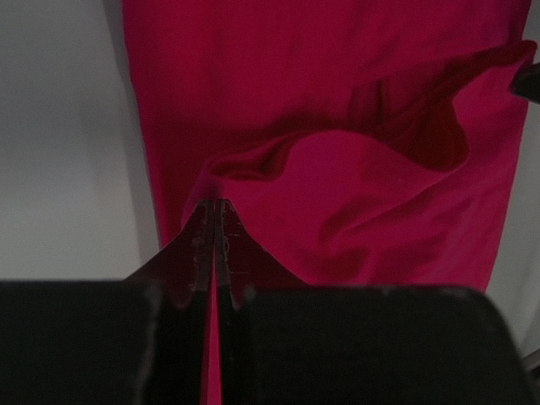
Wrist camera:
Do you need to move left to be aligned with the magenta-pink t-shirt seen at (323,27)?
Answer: no
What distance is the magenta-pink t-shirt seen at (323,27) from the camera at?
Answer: 17.2 cm
